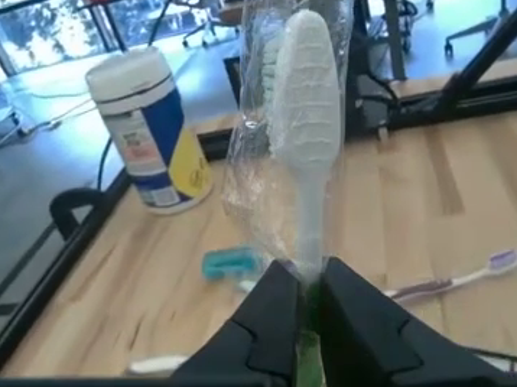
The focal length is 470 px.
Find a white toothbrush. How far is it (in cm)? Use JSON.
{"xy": [299, 78], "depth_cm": 9.6}
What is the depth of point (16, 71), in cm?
494.9
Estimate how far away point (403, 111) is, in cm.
68.2
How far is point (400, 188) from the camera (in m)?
0.57
